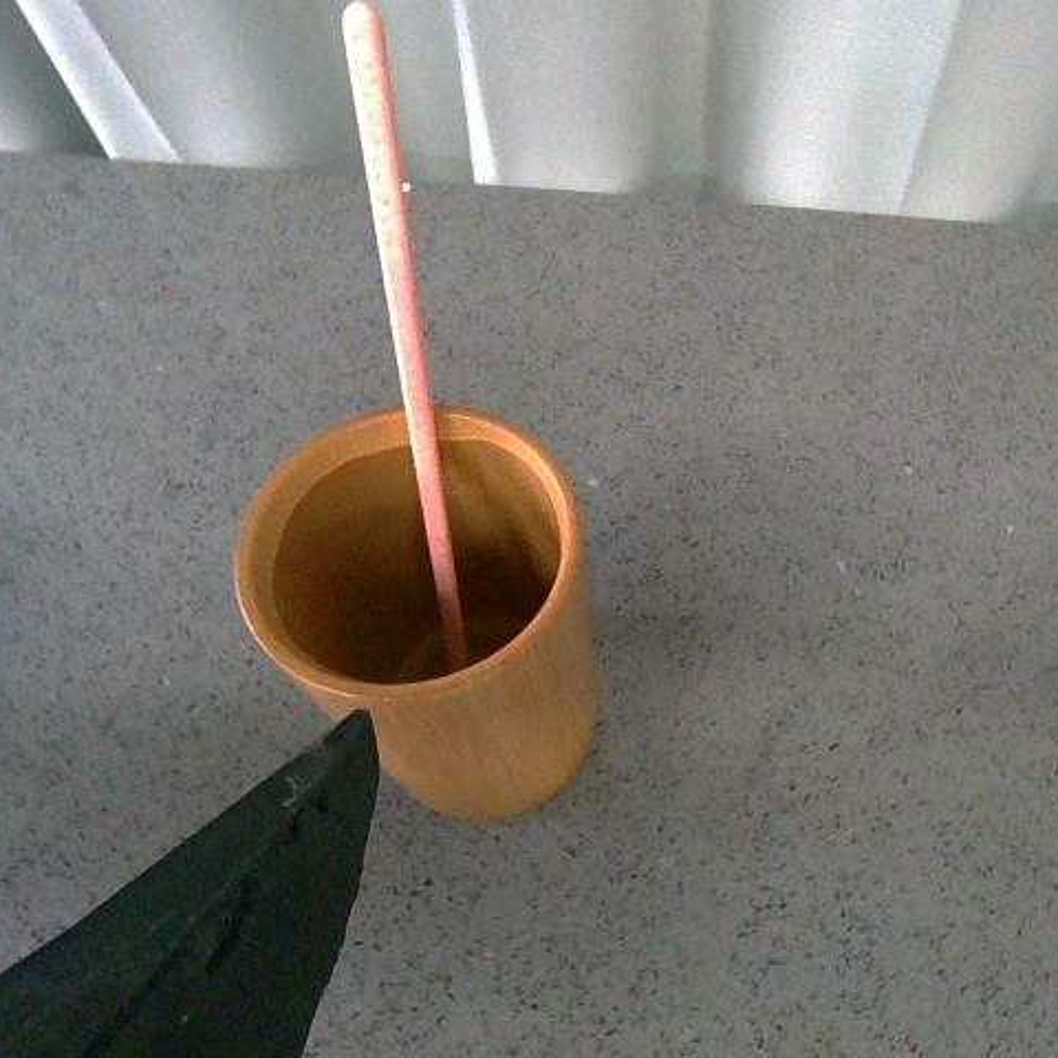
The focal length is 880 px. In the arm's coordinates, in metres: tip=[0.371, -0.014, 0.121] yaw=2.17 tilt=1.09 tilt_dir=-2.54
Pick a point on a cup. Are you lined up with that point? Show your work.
Cup: at (481, 739)
Where the gripper would land if lowered vertically: (665, 969)
Offset right in the image ~ -0.050 m
Offset up in the image ~ 0.042 m
Image right, in the arm's axes = (cos(yaw), sin(yaw)) = (cos(2.17), sin(2.17)) = (-0.564, 0.826)
Image up, in the arm's axes = (-sin(yaw), cos(yaw)) = (-0.826, -0.564)
Move = offset right * image right + offset up * image up = -0.050 * (-0.564, 0.826) + 0.042 * (-0.826, -0.564) = (-0.006, -0.065) m
Target = tip + move = (0.371, -0.014) + (-0.006, -0.065) = (0.365, -0.079) m
Length of the move = sqrt((-0.006)**2 + (-0.065)**2) = 0.065 m
Lined up (within 0.02 m)? 0.065 >= 0.02, so no
